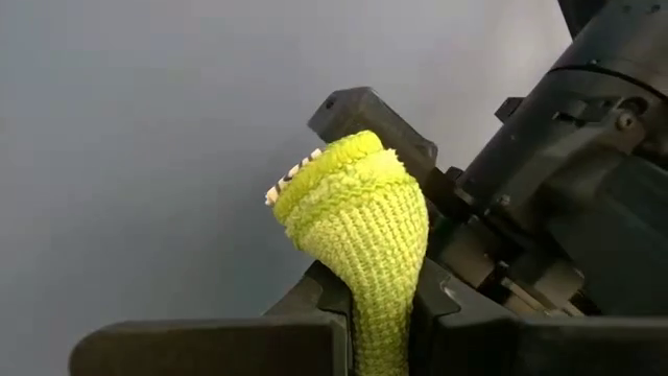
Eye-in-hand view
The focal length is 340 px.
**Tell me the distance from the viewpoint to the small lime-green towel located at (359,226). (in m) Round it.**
It's 0.07 m away.

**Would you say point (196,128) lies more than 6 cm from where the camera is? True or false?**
true

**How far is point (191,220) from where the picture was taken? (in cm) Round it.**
The depth is 14 cm.

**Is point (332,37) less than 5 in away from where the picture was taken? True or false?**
false

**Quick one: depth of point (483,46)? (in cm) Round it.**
35 cm or so.

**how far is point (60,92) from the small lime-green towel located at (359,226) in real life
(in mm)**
Close to 117 mm.

